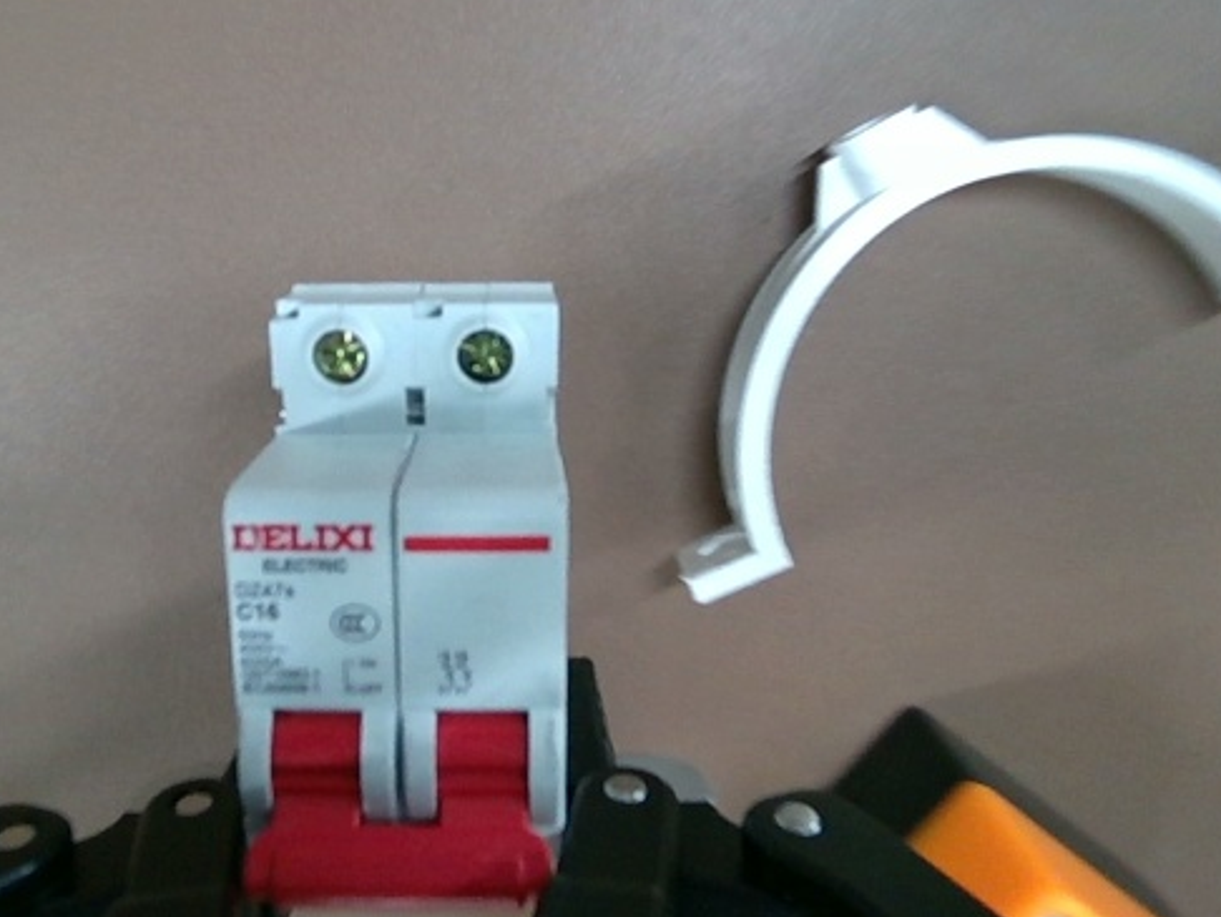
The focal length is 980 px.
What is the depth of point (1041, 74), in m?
0.202
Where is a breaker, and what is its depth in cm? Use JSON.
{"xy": [400, 516], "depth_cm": 10.3}
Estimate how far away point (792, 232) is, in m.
0.208
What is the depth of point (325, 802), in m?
0.106
